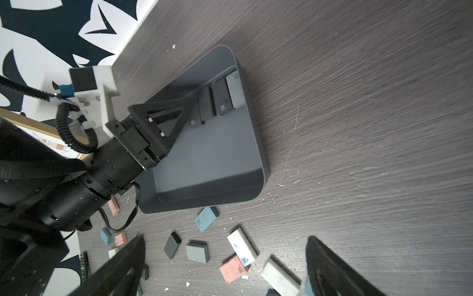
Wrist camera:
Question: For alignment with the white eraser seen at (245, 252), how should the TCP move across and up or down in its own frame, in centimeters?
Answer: 2.3 centimeters right and 14.4 centimeters down

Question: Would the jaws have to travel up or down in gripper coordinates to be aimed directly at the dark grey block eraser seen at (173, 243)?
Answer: down

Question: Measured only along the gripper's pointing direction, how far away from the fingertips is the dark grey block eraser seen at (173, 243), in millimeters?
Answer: 154 millimeters

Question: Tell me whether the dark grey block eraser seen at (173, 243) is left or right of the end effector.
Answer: left

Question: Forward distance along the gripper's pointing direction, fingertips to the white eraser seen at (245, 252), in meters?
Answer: 0.090 meters

